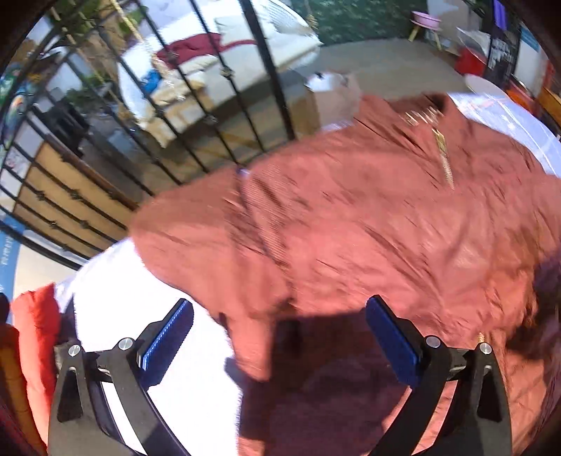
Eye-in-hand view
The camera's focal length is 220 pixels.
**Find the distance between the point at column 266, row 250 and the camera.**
~18.6 centimeters.

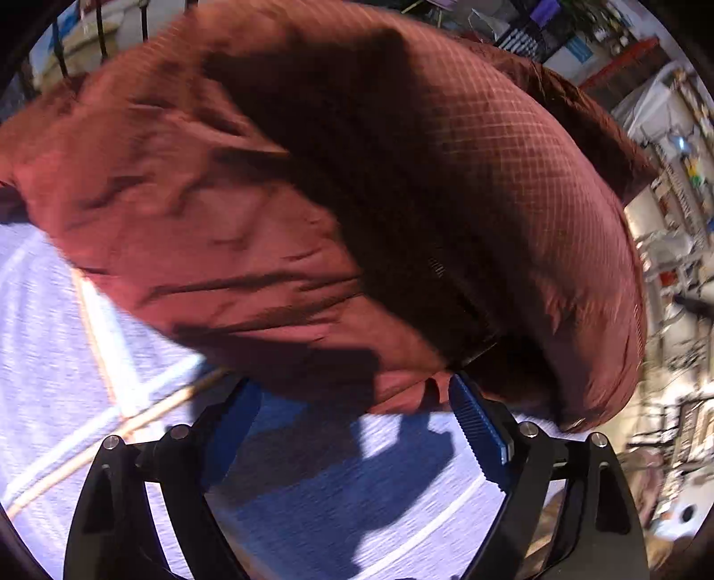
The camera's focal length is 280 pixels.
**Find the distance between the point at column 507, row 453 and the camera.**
~6.5 centimeters.

